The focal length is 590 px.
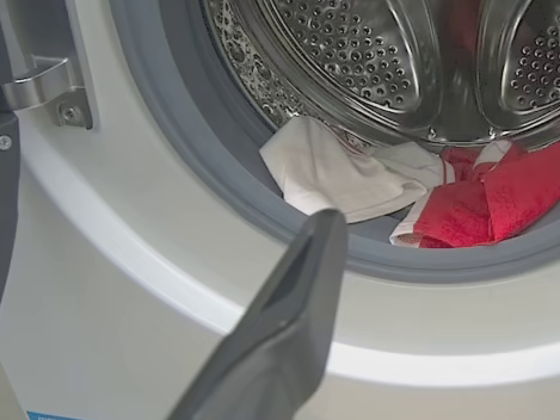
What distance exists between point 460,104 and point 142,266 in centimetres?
41.1

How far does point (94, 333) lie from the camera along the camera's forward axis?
1.524ft

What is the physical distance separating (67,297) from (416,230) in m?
0.241

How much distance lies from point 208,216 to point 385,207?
0.114m

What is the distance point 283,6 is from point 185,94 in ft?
1.199

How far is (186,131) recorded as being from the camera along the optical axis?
36.4cm

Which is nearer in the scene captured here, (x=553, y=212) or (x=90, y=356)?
(x=553, y=212)

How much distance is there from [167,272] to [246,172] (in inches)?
3.59

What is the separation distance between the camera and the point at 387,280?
390 millimetres

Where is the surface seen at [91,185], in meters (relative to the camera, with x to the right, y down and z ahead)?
(-0.110, -0.016, 0.397)

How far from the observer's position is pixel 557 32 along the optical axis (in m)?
0.578

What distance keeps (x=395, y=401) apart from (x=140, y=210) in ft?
0.746

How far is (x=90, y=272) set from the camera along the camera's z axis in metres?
0.427

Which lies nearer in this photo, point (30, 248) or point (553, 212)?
point (553, 212)

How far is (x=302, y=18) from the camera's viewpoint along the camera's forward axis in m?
0.675

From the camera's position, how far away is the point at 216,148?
1.196ft

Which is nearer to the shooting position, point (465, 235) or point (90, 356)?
point (465, 235)

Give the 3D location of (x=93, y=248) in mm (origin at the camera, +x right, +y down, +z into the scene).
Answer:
(-111, 23, 411)

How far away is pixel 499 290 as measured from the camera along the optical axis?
14.27 inches

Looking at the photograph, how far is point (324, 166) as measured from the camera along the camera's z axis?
417 mm

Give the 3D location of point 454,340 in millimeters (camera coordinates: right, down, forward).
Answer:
(116, 90, 389)
